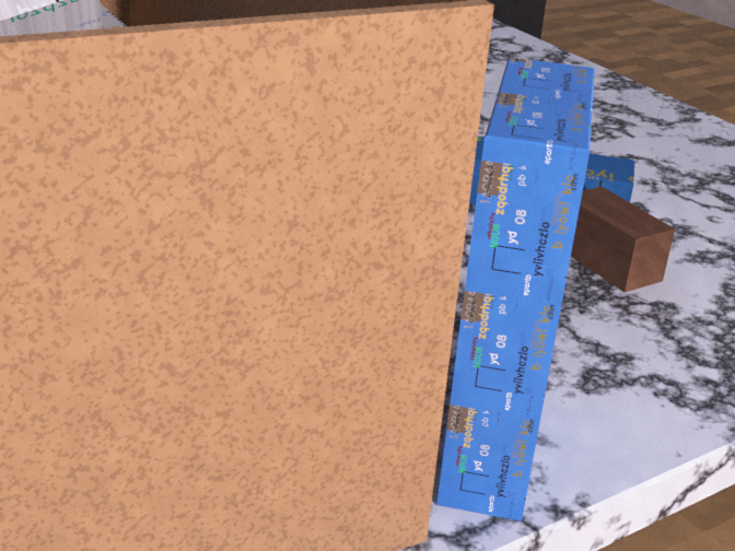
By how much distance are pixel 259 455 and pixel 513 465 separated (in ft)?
0.38

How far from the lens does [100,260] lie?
304 millimetres

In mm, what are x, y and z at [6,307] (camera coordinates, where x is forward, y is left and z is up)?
(298, 101, -9)

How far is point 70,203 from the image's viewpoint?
29.2 centimetres

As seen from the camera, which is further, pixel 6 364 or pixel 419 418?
pixel 419 418

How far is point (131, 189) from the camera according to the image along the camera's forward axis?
29.8cm

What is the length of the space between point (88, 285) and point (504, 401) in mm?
181

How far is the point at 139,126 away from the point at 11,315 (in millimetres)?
65

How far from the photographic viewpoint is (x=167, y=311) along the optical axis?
0.32 metres

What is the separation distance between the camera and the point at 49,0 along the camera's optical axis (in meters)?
0.42

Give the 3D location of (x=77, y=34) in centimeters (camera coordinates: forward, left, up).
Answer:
(27.3, 7.4, 6.2)

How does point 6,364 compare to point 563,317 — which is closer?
point 6,364

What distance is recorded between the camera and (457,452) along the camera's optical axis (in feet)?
1.43

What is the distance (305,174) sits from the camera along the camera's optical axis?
0.32 m

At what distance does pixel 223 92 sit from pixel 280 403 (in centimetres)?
11.5

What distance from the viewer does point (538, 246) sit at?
38.3cm

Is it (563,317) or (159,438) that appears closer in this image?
(159,438)
